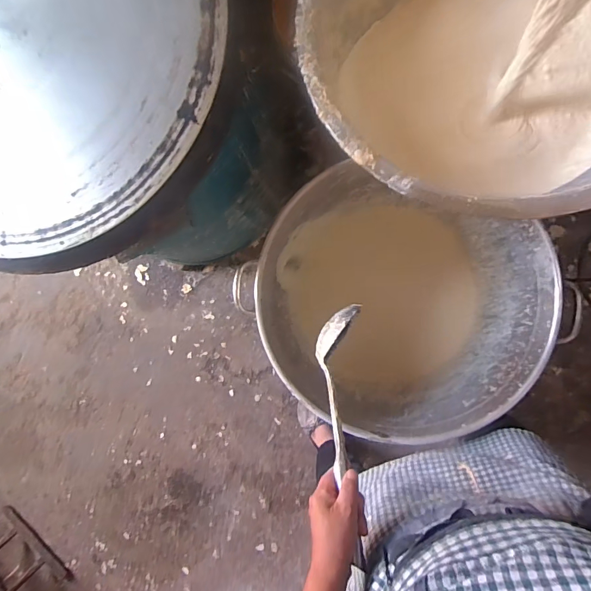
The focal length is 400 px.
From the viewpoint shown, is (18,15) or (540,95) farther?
(540,95)

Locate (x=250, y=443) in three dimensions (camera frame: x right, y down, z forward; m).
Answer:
(-0.143, 0.469, 1.260)

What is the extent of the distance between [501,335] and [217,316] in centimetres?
81.2

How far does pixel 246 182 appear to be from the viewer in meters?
0.876

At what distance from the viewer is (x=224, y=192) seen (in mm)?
800

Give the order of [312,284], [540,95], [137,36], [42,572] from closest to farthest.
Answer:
1. [137,36]
2. [540,95]
3. [312,284]
4. [42,572]

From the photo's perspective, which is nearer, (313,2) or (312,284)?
(313,2)

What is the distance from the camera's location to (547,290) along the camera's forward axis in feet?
2.239

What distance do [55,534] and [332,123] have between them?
62.40 inches

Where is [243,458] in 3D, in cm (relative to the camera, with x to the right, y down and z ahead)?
(-16.6, 51.6, 126.3)

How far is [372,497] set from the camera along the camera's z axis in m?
0.613

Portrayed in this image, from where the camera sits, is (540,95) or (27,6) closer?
(27,6)

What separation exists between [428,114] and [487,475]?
599 millimetres

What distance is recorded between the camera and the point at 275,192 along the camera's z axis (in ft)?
3.655

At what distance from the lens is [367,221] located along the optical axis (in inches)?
44.86

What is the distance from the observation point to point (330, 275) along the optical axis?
46.33 inches

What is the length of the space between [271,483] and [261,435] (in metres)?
0.153

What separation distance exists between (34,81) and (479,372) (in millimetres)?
938

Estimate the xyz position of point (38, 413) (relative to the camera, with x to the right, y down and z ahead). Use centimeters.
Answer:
(-89.3, 41.0, 137.7)

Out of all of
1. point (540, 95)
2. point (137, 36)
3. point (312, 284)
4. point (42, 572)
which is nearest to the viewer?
point (137, 36)

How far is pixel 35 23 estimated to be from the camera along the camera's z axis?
0.547 meters

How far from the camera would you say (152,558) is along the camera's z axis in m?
1.315

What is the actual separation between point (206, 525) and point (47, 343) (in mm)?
808
